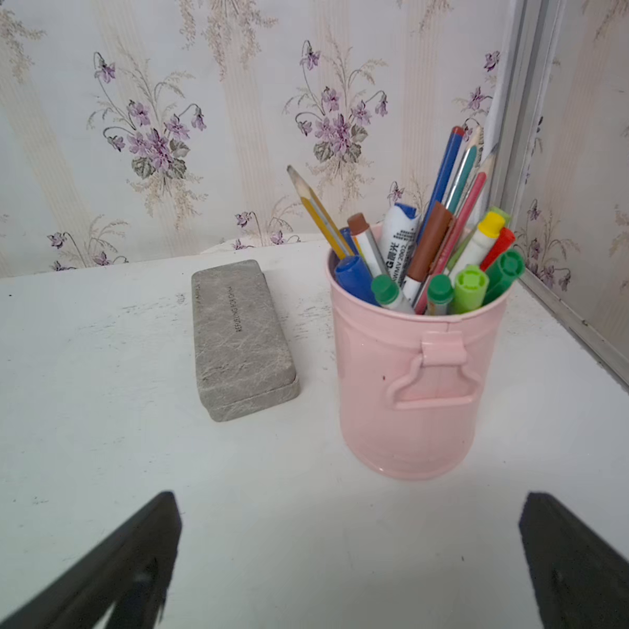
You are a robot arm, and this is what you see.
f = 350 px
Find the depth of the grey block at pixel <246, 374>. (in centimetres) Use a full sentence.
In camera coordinates, the grey block at pixel <246, 374> has a depth of 24.3 centimetres.

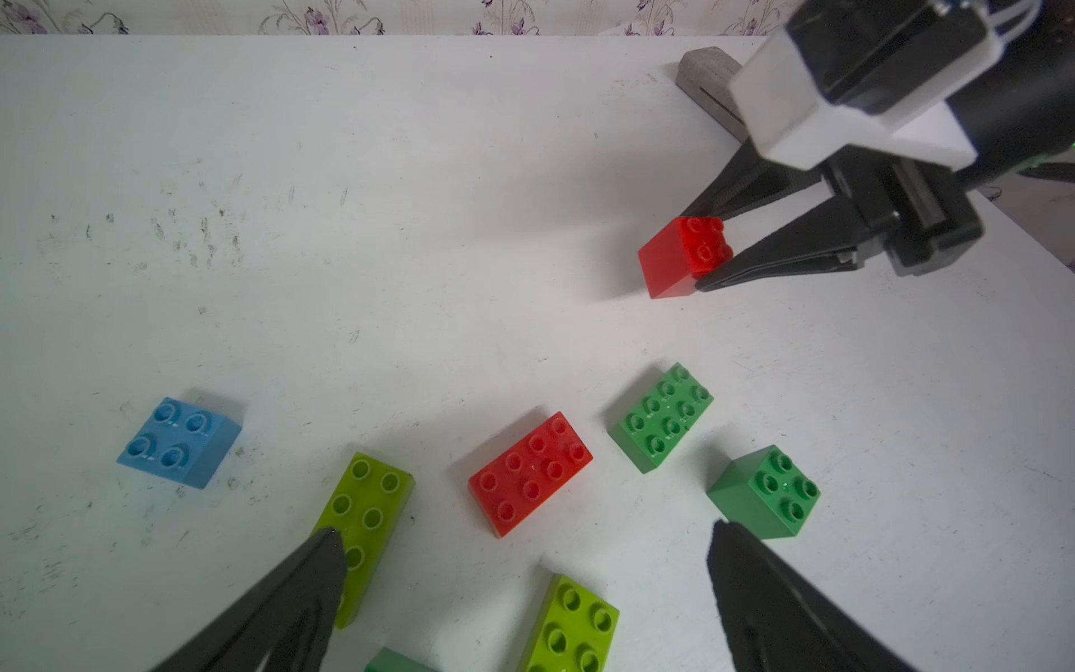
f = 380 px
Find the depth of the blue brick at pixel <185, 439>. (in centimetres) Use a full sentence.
In camera coordinates, the blue brick at pixel <185, 439> has a depth of 18.1 centimetres.

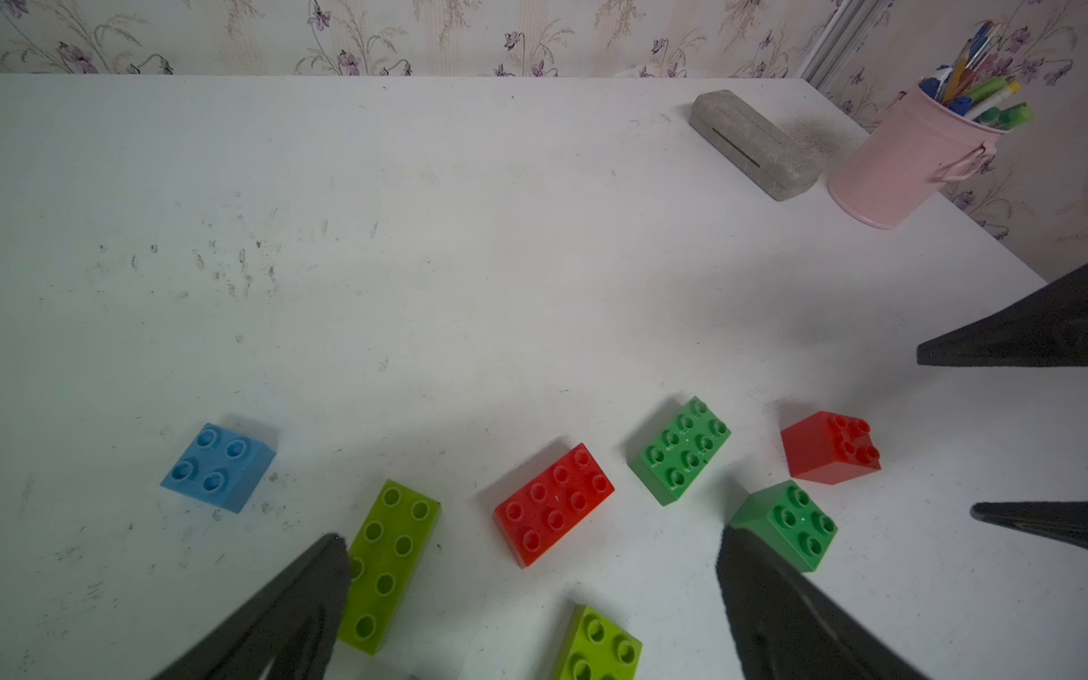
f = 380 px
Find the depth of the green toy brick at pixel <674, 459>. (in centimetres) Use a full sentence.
In camera coordinates, the green toy brick at pixel <674, 459> has a depth of 23.5 centimetres.

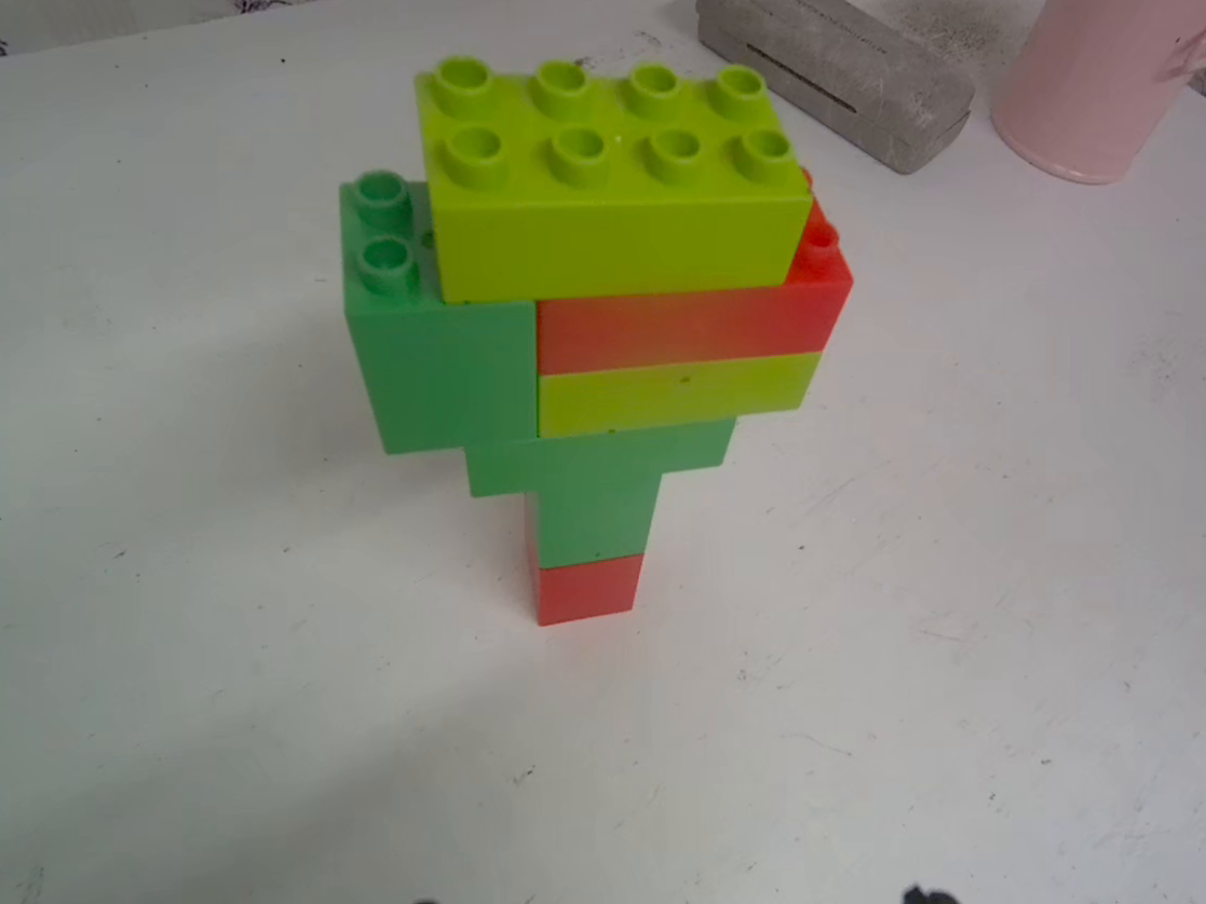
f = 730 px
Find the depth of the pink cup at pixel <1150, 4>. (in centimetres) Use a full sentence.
In camera coordinates, the pink cup at pixel <1150, 4> has a depth of 36.7 centimetres.

